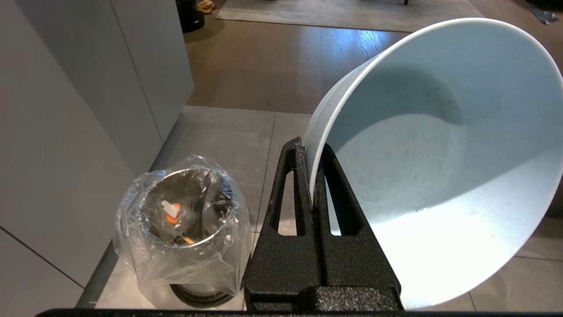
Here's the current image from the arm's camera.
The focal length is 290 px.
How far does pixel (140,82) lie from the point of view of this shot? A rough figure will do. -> That's 79 centimeters.
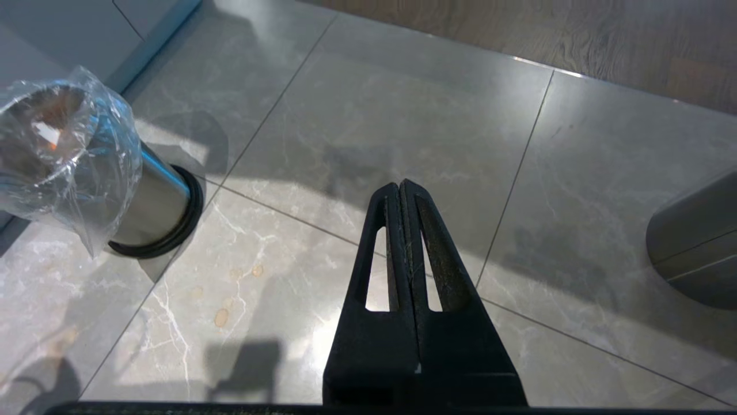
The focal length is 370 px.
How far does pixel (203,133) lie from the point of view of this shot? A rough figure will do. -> That's 90 centimeters.
